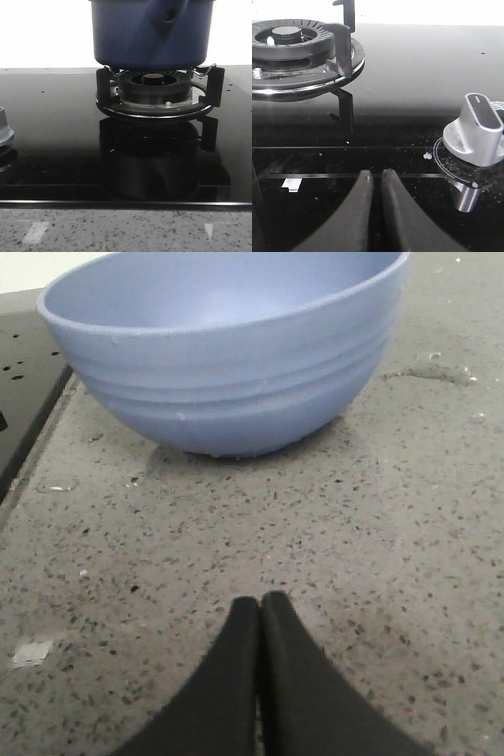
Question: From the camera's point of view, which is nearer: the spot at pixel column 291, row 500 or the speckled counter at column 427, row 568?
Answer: speckled counter at column 427, row 568

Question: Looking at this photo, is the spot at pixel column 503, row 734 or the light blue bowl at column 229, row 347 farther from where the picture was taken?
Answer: light blue bowl at column 229, row 347

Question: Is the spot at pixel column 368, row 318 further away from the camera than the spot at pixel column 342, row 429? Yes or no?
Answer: no

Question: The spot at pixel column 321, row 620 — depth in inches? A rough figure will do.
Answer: 6

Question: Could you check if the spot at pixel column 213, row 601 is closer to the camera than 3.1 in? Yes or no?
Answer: no

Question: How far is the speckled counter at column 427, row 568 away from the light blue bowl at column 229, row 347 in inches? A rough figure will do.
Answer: 4

